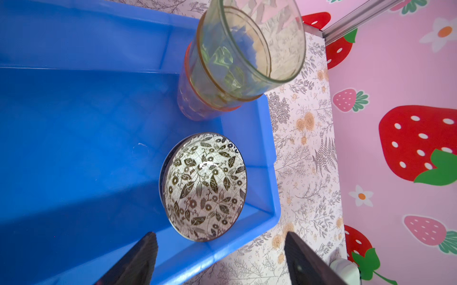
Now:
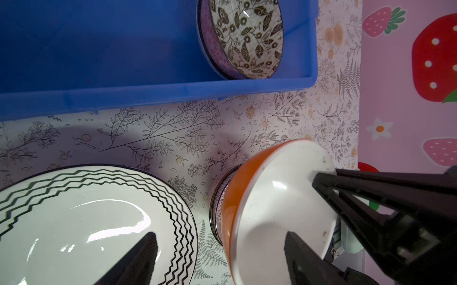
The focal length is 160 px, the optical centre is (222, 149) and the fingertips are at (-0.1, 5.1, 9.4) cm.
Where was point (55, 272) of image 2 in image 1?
out of view
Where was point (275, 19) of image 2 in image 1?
[238, 162]
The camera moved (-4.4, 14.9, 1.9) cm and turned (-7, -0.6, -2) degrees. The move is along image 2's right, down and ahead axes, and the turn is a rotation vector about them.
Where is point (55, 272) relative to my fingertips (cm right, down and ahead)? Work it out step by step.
In image 1: out of view, so can't triangulate
Depth ≈ 16.6 cm
Right of the camera ≈ -17.4 cm
Down from the camera ≈ 12.0 cm
From the fingertips = (right, down, depth) - fingertips = (-17.4, 12.0, 16.6) - (-0.1, 5.1, 9.4) = (-17.3, 6.9, 7.2) cm
Would the fingertips close on that exact spot? no
